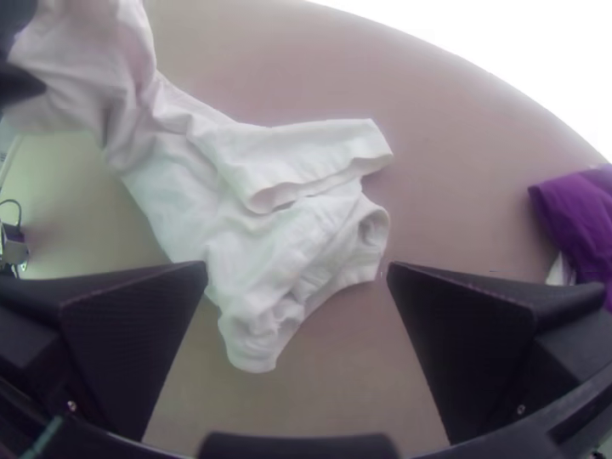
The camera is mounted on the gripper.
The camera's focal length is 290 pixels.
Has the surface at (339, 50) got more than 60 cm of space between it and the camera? no
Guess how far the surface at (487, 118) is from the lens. around 28.4 cm
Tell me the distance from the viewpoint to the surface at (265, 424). around 28.4 cm
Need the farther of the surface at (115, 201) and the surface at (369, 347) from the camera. the surface at (115, 201)
